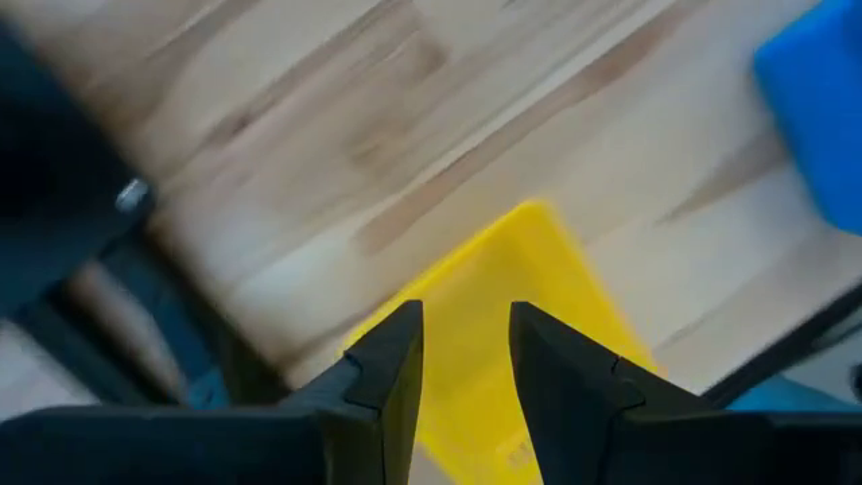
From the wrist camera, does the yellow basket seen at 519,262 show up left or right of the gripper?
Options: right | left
right
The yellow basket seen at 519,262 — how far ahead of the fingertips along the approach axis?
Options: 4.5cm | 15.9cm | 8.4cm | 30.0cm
15.9cm
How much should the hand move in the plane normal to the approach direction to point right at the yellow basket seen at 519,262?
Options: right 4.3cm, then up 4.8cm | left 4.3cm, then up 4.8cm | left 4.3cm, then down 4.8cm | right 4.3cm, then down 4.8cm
right 4.3cm, then down 4.8cm
